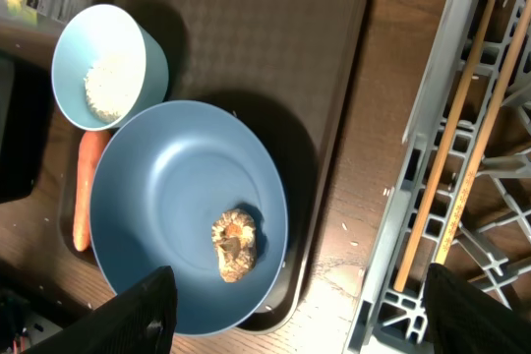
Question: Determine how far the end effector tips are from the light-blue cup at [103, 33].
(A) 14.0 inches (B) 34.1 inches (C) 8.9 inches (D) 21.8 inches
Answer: (A) 14.0 inches

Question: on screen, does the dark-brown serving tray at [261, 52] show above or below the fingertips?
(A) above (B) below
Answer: (A) above

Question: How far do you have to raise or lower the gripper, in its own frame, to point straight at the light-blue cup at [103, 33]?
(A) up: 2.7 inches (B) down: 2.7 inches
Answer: (A) up: 2.7 inches

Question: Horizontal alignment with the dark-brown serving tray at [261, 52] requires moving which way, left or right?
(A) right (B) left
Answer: (B) left

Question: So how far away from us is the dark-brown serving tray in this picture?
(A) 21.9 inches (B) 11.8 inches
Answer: (B) 11.8 inches

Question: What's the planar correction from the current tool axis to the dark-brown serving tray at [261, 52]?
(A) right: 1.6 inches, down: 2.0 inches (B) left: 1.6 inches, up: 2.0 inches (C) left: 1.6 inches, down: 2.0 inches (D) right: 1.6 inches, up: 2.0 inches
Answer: (B) left: 1.6 inches, up: 2.0 inches

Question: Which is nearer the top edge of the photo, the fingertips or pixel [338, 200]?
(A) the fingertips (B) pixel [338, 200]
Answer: (B) pixel [338, 200]

